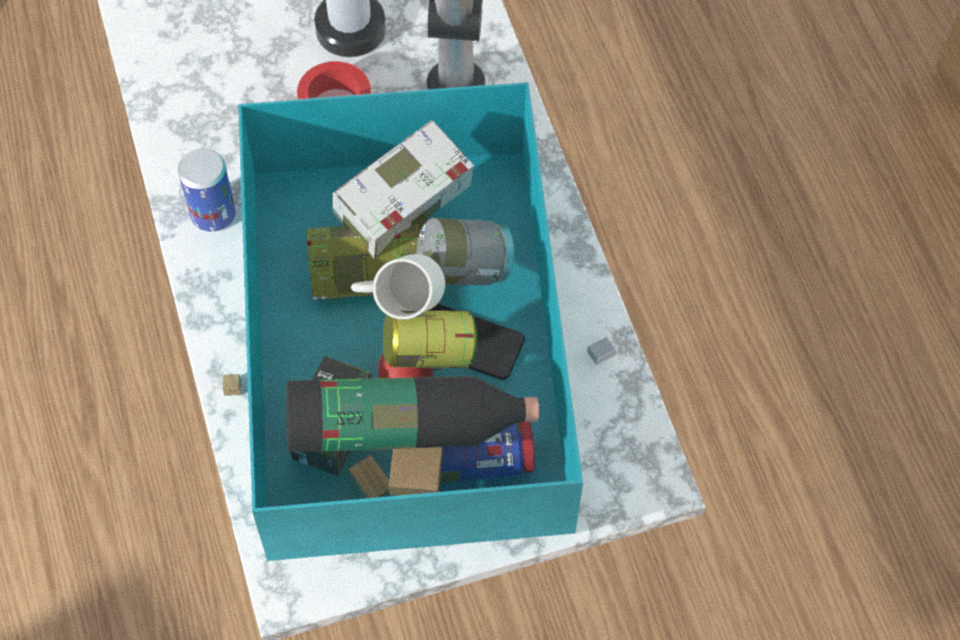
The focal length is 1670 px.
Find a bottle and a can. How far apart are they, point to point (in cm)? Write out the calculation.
Bottle: pixel (399, 413), depth ≈ 202.3 cm
Can: pixel (430, 340), depth ≈ 213.6 cm
Difference in the image plane ≈ 9.4 cm
Depth difference = 213.6 - 202.3 = 11.3 cm
Total distance = √(difference in the image plane² + depth difference²) = √(9.4² + 11.3²) = 14.7 cm
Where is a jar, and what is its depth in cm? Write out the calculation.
Location: (468, 250)
Edges: (417, 250), (513, 255)
Span in the image = √((513 - 417)² + (255 - 250)²) = 96 px
True span ≈ 13.0 cm
Distance from the camera = focal length · true span / span in the image = 1670 · 13.0 / 96 = 226.1 cm
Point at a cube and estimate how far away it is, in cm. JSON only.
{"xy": [231, 384], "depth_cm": 224.1}
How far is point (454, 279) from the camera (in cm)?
222.0
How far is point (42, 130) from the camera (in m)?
3.396
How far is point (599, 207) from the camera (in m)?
3.315
